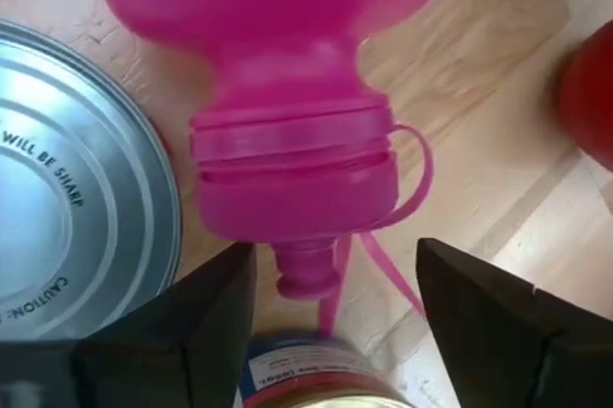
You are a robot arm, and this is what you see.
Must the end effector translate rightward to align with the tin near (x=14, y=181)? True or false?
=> false
